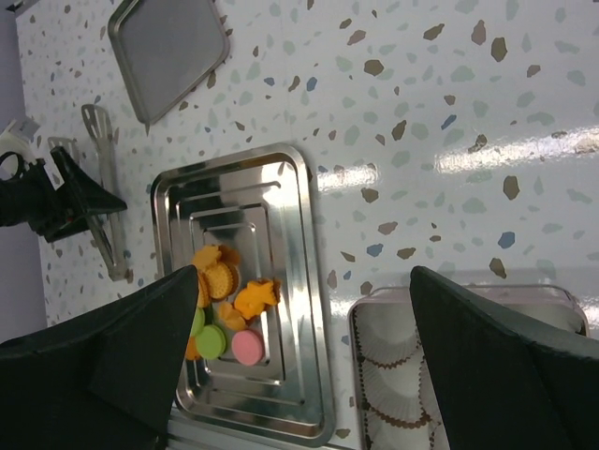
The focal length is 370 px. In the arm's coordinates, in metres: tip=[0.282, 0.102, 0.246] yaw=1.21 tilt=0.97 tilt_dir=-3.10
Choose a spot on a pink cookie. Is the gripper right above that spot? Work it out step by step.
Pink cookie: at (248, 346)
Spot straight below the gripper: (428, 246)
Error right in the image ≈ -0.215 m
Error up in the image ≈ -0.130 m
Image right, in the arm's axes = (cos(yaw), sin(yaw)) = (cos(1.21), sin(1.21)) = (0.353, 0.936)
Image up, in the arm's axes = (-sin(yaw), cos(yaw)) = (-0.936, 0.353)
Move = error right × image right + error up × image up = -0.215 × (0.353, 0.936) + (-0.130) × (-0.936, 0.353) = (0.046, -0.247) m
Target = tip + move = (0.282, 0.102) + (0.046, -0.247) = (0.328, -0.145) m
Length of the move = √(0.046² + (-0.247)²) = 0.251 m
Lined up (within 0.02 m)? 0.251 ≥ 0.02, so no
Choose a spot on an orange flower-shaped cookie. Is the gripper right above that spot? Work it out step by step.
Orange flower-shaped cookie: at (256, 295)
Spot straight below the gripper: (428, 246)
Error right in the image ≈ -0.193 m
Error up in the image ≈ -0.063 m
Image right, in the arm's axes = (cos(yaw), sin(yaw)) = (cos(1.21), sin(1.21)) = (0.353, 0.936)
Image up, in the arm's axes = (-sin(yaw), cos(yaw)) = (-0.936, 0.353)
Move = error right × image right + error up × image up = -0.193 × (0.353, 0.936) + (-0.063) × (-0.936, 0.353) = (-0.009, -0.203) m
Target = tip + move = (0.282, 0.102) + (-0.009, -0.203) = (0.273, -0.101) m
Length of the move = √((-0.009)² + (-0.203)²) = 0.203 m
Lined up (within 0.02 m)? 0.203 ≥ 0.02, so no
